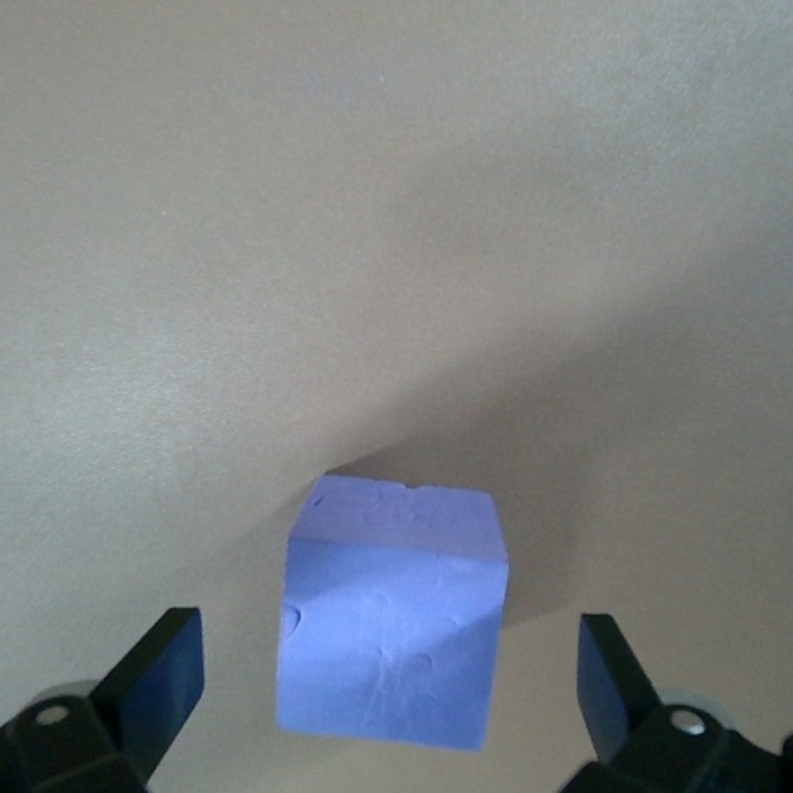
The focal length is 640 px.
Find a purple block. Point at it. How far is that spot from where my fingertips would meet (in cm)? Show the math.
Where the fingertips would meet: pixel (391, 645), depth: about 16.4 cm
Purple block: pixel (395, 593), depth: about 17.2 cm
Ahead = object depth - fingertip depth = 17.2 - 16.4 = 0.8 cm
Right of the fingertips: about 0.1 cm
Down from the fingertips: about -1.1 cm
Distance = sqrt(ahead^2 + right^2 + down^2) = sqrt(0.8^2 + 0.1^2 + (-1.1)^2) = 1.4 cm
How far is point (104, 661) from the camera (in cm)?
23.7
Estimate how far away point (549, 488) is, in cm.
22.7
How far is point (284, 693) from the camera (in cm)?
17.6
